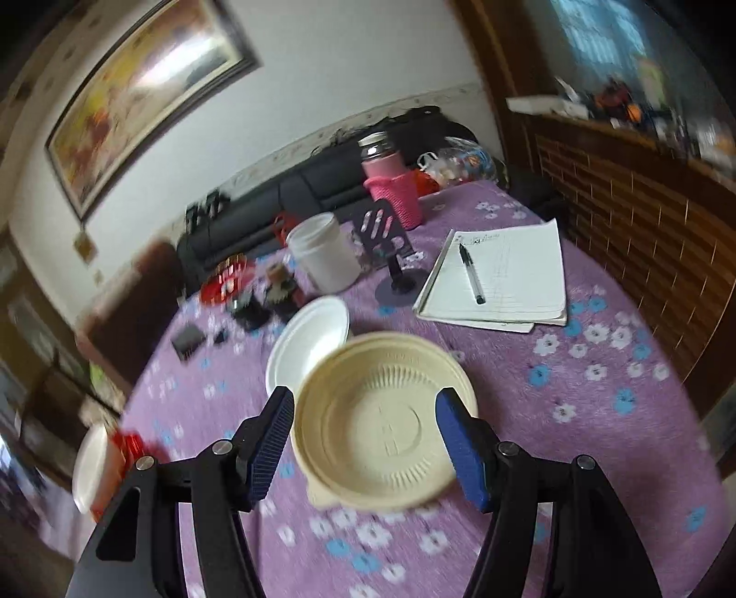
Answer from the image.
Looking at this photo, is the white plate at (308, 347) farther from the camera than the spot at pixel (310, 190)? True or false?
False
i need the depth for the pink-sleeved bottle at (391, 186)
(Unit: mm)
Depth: 439 mm.
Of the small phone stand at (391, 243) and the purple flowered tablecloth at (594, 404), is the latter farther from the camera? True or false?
False
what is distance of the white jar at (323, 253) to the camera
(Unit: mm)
Depth: 394 mm.
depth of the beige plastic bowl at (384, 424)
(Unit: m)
Roughly 0.240 m from the viewpoint.
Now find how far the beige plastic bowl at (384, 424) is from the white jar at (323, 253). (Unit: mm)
Approximately 254 mm.
